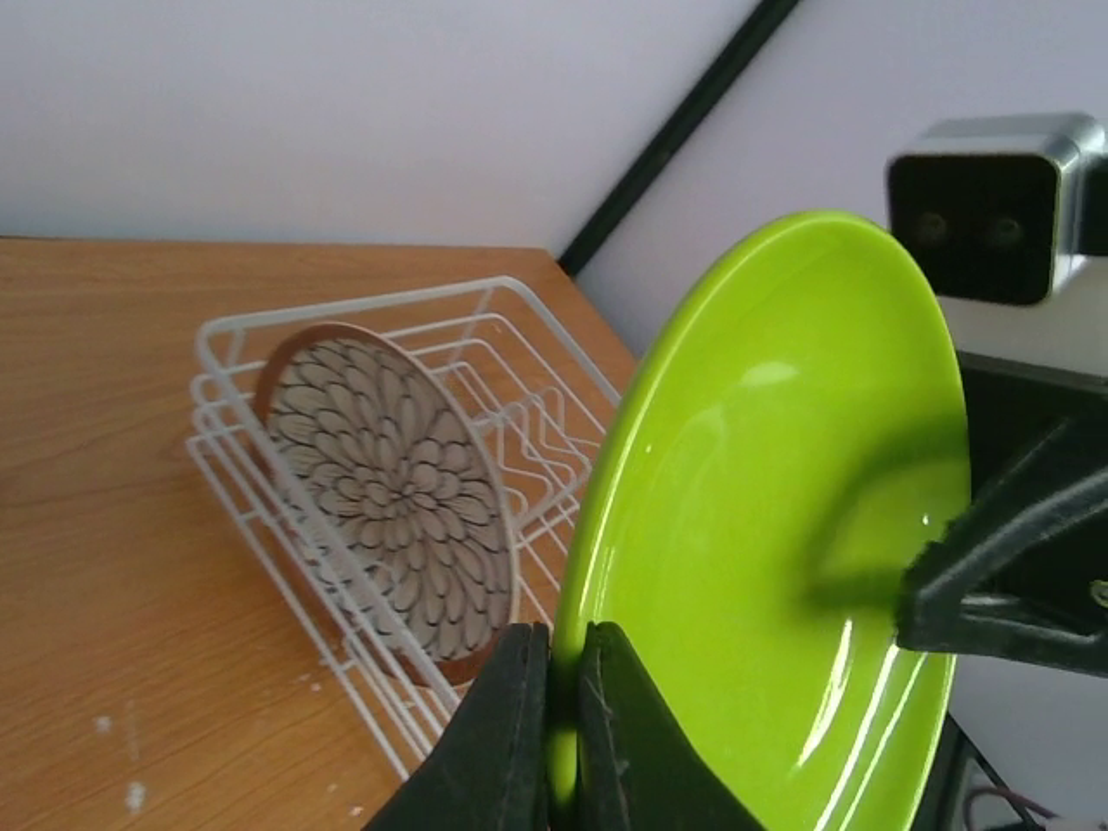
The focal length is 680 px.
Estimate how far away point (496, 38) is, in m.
0.600
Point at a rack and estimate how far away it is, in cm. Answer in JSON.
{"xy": [532, 393], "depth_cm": 70.7}
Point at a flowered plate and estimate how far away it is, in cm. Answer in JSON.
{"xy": [371, 433], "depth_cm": 38.1}
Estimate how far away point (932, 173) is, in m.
0.178
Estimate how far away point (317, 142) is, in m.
0.578
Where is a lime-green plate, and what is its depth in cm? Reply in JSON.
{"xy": [783, 459], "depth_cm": 15.2}
